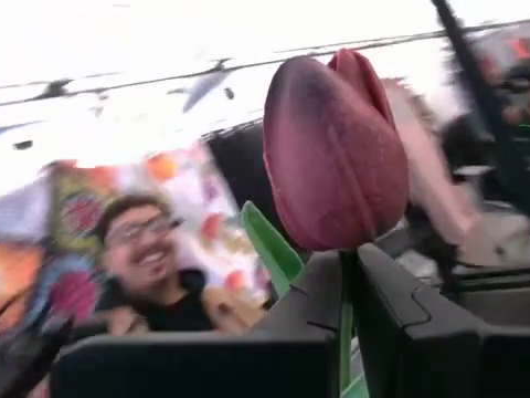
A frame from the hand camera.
Input: Quick one: is the maroon tulip under 2 cm wide? (yes/no)
Output: No
